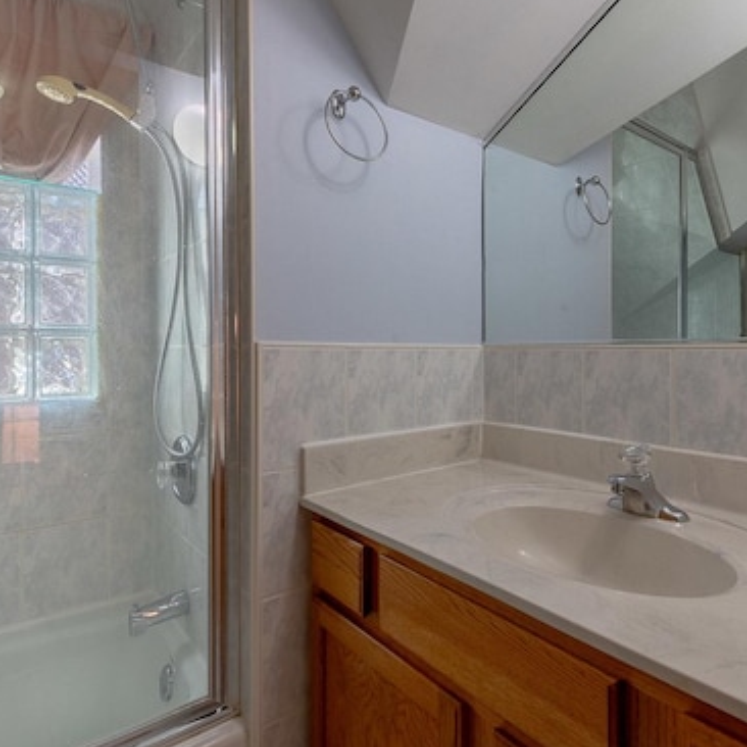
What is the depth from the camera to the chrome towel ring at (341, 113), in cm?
110.8
